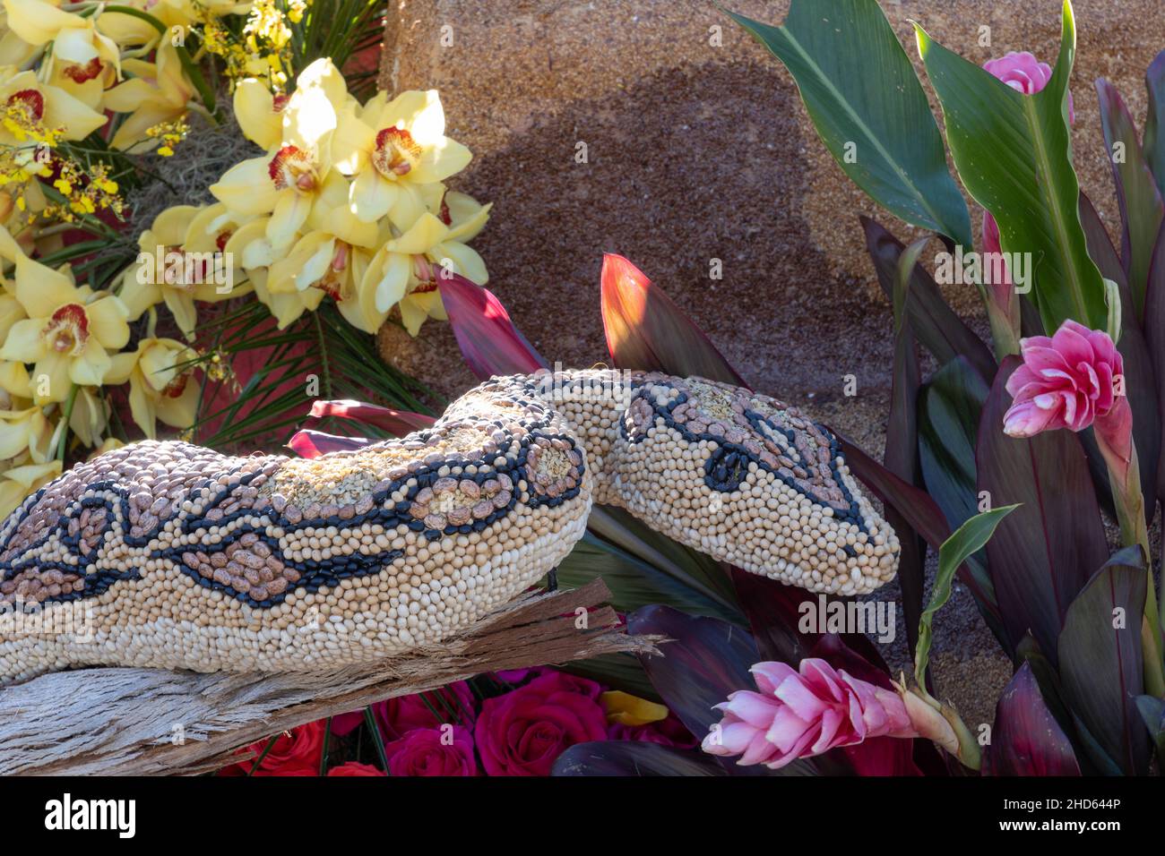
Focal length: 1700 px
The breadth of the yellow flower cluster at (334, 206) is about 25 cm.
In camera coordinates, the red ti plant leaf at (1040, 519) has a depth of 104 cm.
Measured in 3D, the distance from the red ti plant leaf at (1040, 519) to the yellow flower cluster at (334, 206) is 54 cm.
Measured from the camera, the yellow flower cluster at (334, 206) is 123 cm away.
